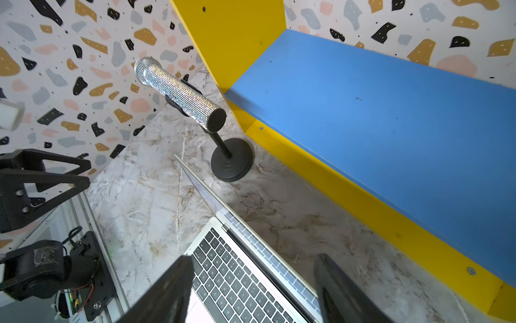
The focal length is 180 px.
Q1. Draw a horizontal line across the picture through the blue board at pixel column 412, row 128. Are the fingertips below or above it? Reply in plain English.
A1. The fingertips appear below the blue board at pixel column 412, row 128 in the picture.

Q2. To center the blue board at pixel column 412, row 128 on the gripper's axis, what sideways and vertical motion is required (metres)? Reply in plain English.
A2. 0.204 meters right and 0.018 meters up, roughly.

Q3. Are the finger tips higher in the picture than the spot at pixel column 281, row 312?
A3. Yes.

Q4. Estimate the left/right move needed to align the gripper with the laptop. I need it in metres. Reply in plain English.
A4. From here, 0.013 meters left.

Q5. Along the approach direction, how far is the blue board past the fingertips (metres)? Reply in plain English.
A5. The blue board is 0.166 meters ahead.

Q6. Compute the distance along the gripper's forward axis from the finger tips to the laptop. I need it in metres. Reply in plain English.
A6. 0.141 meters from the fingertips.

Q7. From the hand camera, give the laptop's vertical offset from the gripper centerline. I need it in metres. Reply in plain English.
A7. A correction of 0.261 meters down.

